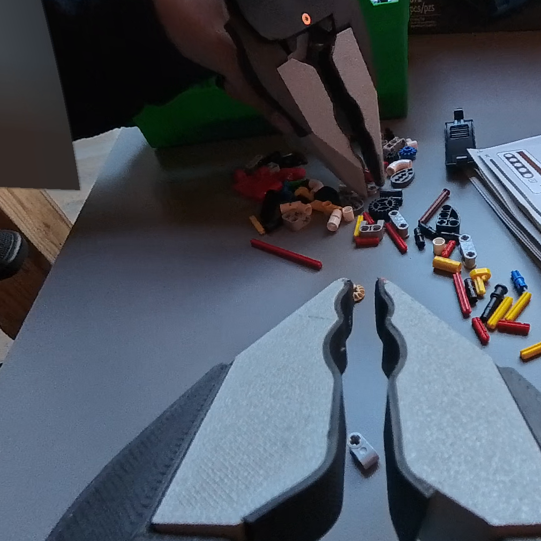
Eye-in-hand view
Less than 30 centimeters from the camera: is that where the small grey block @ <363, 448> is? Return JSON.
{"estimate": true}
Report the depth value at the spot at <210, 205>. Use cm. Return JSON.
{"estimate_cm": 38.1}
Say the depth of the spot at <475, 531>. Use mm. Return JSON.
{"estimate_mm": 55}
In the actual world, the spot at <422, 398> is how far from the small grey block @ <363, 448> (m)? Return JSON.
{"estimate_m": 0.103}
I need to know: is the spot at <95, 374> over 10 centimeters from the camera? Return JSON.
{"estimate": true}
